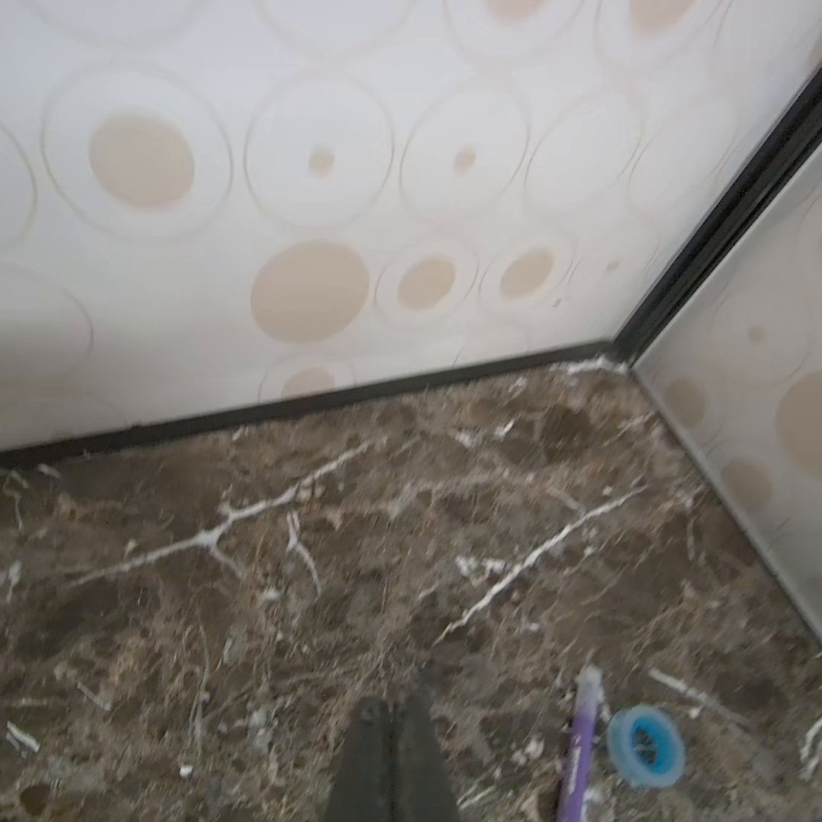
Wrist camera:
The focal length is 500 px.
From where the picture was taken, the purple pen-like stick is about 38.8 centimetres away.
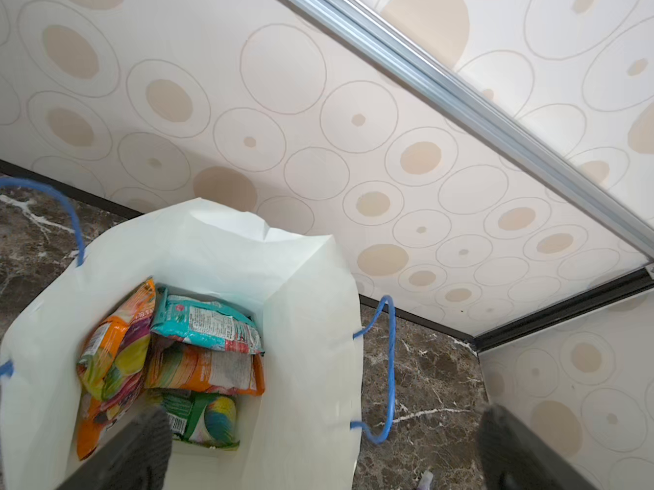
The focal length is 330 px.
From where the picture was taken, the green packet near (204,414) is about 41.6 centimetres away.
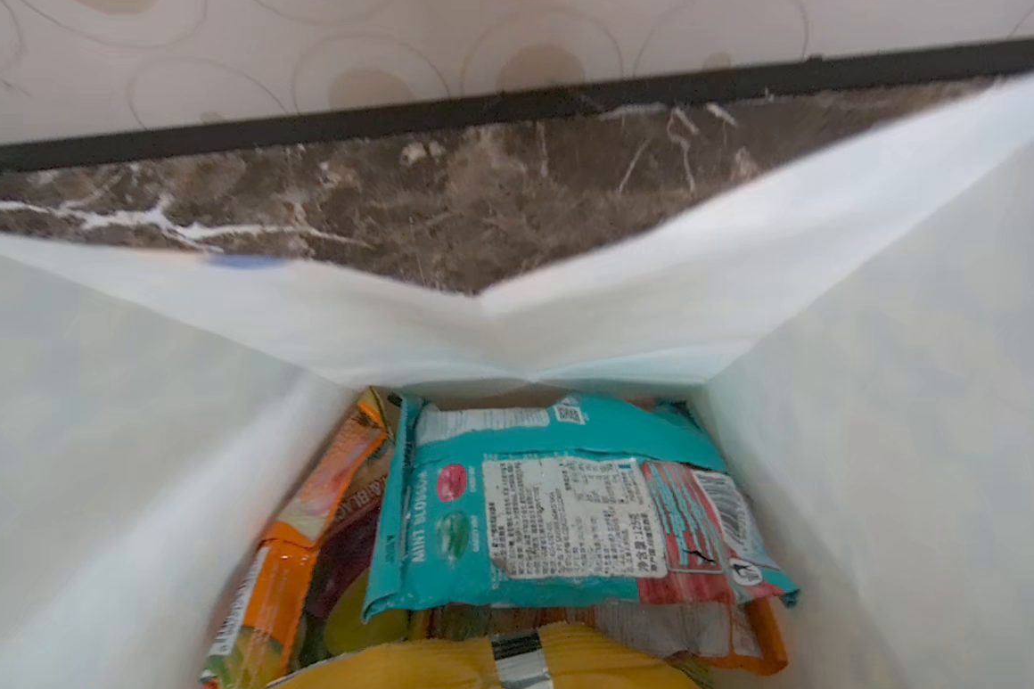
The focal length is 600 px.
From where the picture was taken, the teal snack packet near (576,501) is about 21.2 centimetres away.
